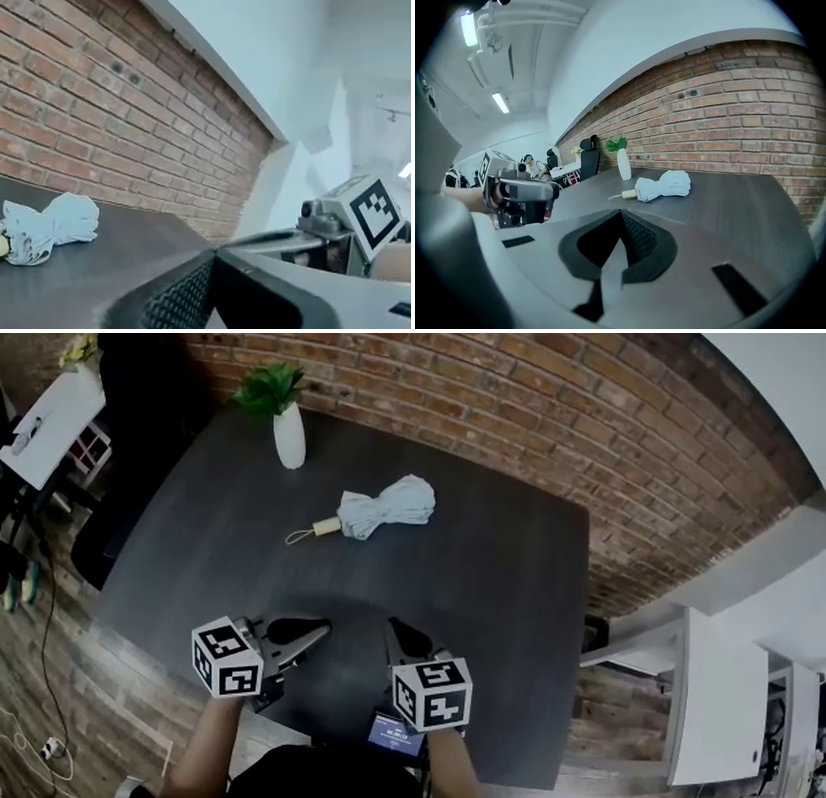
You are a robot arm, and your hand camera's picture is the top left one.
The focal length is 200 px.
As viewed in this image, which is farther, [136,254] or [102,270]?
[136,254]

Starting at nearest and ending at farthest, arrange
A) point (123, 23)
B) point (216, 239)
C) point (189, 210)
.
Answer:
point (123, 23) → point (189, 210) → point (216, 239)

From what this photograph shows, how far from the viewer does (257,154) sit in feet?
4.302

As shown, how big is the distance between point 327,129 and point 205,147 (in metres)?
0.904

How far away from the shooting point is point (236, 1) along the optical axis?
0.661 metres

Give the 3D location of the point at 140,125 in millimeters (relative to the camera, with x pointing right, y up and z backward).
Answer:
(-240, 140, -699)

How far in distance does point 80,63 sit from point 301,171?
4.821ft

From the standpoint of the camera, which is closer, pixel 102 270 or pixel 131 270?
pixel 102 270

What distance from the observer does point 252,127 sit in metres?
1.187

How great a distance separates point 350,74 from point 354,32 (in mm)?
491

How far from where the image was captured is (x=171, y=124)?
0.789 meters

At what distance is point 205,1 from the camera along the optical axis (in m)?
0.571

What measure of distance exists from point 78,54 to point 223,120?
70.2 cm

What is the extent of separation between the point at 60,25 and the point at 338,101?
171.1cm

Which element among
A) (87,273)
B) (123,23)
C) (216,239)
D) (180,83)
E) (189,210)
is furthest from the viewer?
(216,239)

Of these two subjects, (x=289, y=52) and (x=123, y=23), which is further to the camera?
(x=289, y=52)

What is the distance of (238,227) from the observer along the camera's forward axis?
134.0 centimetres

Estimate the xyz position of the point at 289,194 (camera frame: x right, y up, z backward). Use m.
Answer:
(0.592, -0.213, -1.323)

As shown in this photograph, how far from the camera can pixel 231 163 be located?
113.4cm

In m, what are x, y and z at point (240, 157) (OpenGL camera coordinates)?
(0.214, 0.043, -1.179)

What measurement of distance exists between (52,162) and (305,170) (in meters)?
1.528

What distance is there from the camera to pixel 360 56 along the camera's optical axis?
1183 millimetres

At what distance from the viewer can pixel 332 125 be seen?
1263 mm
